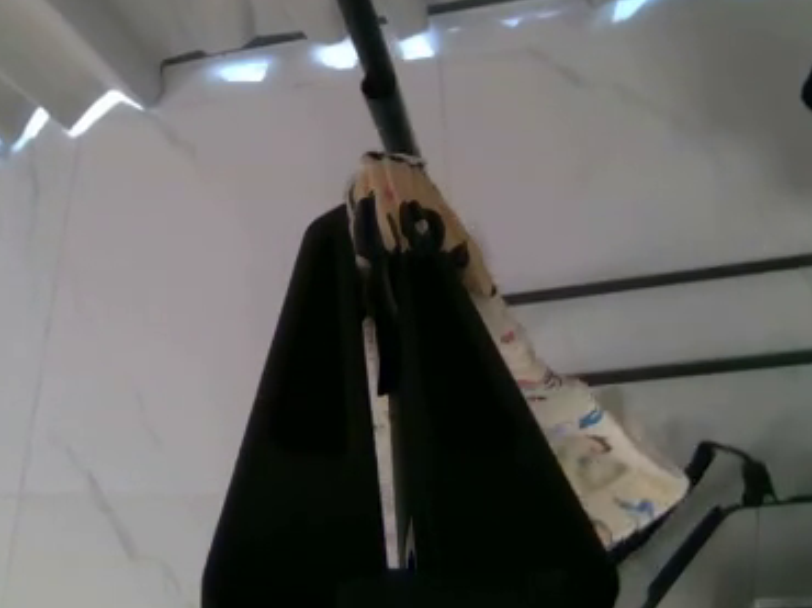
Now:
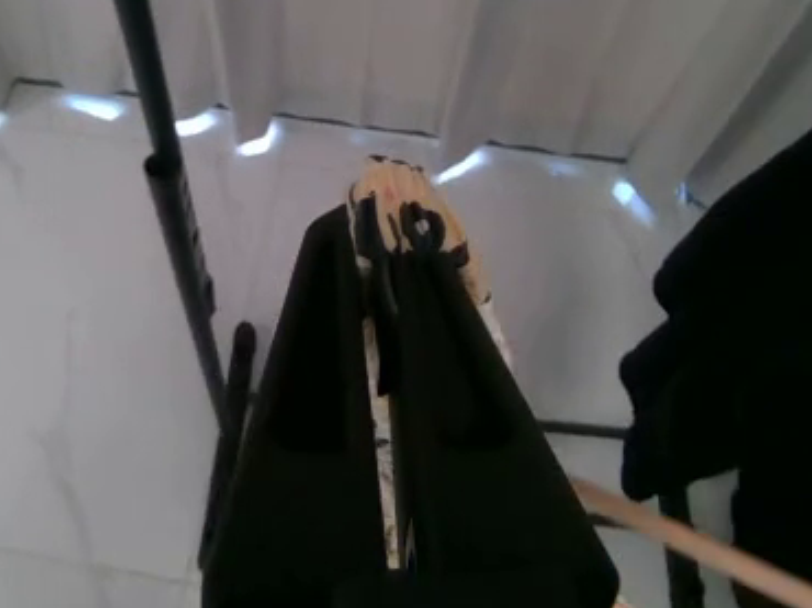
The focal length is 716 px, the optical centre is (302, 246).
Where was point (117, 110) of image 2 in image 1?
[266, 61]
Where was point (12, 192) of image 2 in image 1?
[192, 166]
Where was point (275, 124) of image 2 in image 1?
[431, 23]
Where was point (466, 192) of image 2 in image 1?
[653, 29]
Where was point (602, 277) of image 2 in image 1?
out of view
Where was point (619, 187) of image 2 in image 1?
out of view
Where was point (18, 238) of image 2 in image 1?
[211, 208]
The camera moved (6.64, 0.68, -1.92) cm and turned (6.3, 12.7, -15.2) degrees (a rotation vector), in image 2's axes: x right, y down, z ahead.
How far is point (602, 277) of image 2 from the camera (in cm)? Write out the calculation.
Same point in image 1: out of view, so can't triangulate
Estimated depth ≈ 134.9 cm
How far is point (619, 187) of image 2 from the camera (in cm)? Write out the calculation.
Same point in image 1: out of view, so can't triangulate
Estimated depth ≈ 145.3 cm
